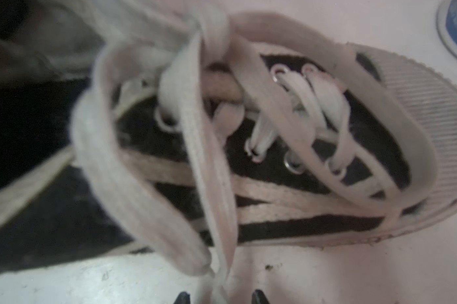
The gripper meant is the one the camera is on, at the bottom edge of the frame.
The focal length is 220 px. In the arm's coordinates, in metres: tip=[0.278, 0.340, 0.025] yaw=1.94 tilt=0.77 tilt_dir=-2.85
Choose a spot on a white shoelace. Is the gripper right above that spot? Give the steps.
White shoelace: at (171, 46)
Going straight down, the gripper lands at: (224, 298)
Error right in the image ≈ -0.018 m
Error up in the image ≈ 0.065 m
Image right, in the arm's axes = (cos(yaw), sin(yaw)) = (cos(1.94), sin(1.94)) = (-0.361, 0.933)
Image up, in the arm's axes = (-sin(yaw), cos(yaw)) = (-0.933, -0.361)
Move = error right × image right + error up × image up = -0.018 × (-0.361, 0.933) + 0.065 × (-0.933, -0.361) = (-0.054, -0.040) m
Target = tip + move = (0.278, 0.340) + (-0.054, -0.040) = (0.224, 0.300) m
Distance to move = √((-0.054)² + (-0.040)²) = 0.067 m
Lined up (within 0.02 m)? 0.067 ≥ 0.02, so no
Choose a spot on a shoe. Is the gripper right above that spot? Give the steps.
Shoe: at (359, 169)
Going straight down, the gripper lands at: (224, 298)
Error right in the image ≈ 0.051 m
Error up in the image ≈ 0.050 m
Image right, in the arm's axes = (cos(yaw), sin(yaw)) = (cos(1.94), sin(1.94)) = (-0.361, 0.933)
Image up, in the arm's axes = (-sin(yaw), cos(yaw)) = (-0.933, -0.361)
Move = error right × image right + error up × image up = 0.051 × (-0.361, 0.933) + 0.050 × (-0.933, -0.361) = (-0.065, 0.030) m
Target = tip + move = (0.278, 0.340) + (-0.065, 0.030) = (0.213, 0.370) m
Distance to move = √((-0.065)² + 0.030²) = 0.072 m
Lined up (within 0.02 m)? 0.072 ≥ 0.02, so no
